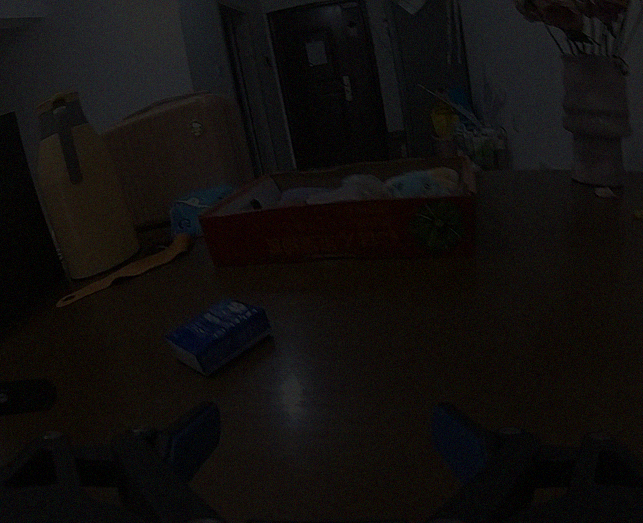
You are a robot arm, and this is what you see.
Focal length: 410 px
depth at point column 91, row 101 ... 112.3 inches
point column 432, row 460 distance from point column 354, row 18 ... 198.3 inches
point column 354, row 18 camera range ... 167.2 inches
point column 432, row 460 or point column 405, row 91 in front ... point column 432, row 460
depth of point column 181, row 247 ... 23.9 inches
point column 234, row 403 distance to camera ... 10.8 inches
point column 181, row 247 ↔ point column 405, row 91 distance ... 111.8 inches
